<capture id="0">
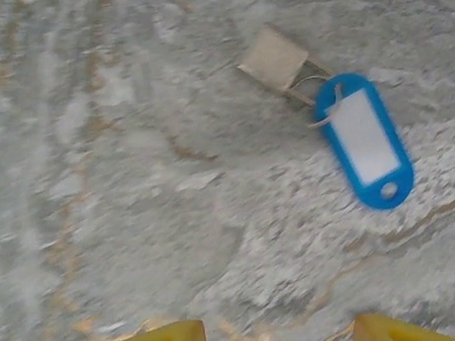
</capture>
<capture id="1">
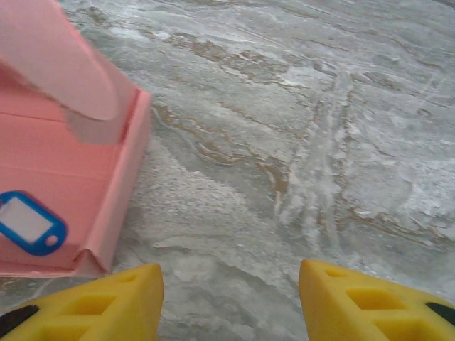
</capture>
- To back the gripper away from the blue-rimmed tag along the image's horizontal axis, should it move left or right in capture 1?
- right
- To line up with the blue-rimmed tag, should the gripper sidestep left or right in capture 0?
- right
